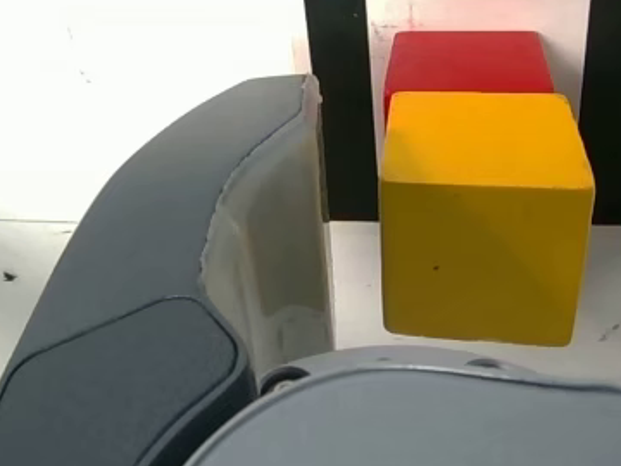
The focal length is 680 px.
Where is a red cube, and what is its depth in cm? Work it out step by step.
Pixel: (428, 61)
Edges: (387, 76), (542, 52)
Size in pixels = sqrt((542 - 387)^2 + (76 - 52)^2) = 157 px
Physical size ≈ 4.2 cm
Depth = focal length * physical size / size in pixels = 680 * 4.2 / 157 = 18.2 cm
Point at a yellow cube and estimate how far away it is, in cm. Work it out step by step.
Pixel: (485, 173)
Edges: (381, 216), (588, 219)
Size in pixels = sqrt((588 - 381)^2 + (219 - 216)^2) = 207 px
Physical size ≈ 3.9 cm
Depth = focal length * physical size / size in pixels = 680 * 3.9 / 207 = 12.8 cm
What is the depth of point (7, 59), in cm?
22.6
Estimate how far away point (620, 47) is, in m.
0.188
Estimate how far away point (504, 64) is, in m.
0.172
